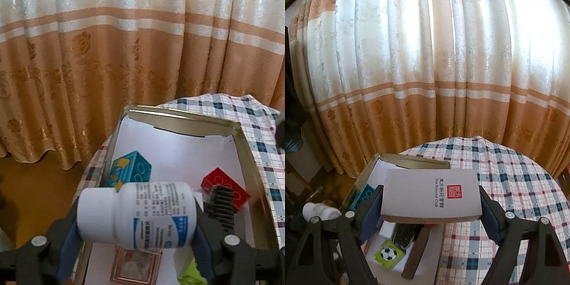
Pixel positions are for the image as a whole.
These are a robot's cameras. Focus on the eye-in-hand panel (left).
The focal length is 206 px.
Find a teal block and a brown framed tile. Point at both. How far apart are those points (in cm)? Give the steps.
Teal block: pixel (132, 167), depth ≈ 21.8 cm
Brown framed tile: pixel (136, 266), depth ≈ 16.7 cm
Gap across the image ≈ 8.8 cm
Depth gap = 21.8 - 16.7 = 5.1 cm
Total distance = sqrt(gap across the image^2 + depth gap^2) = sqrt(8.8^2 + 5.1^2) = 10.2 cm
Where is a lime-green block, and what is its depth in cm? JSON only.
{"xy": [191, 277], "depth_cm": 15.4}
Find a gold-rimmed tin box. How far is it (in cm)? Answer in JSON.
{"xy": [255, 167], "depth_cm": 24.3}
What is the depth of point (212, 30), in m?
0.485
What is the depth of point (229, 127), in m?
0.317
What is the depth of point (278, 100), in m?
0.572
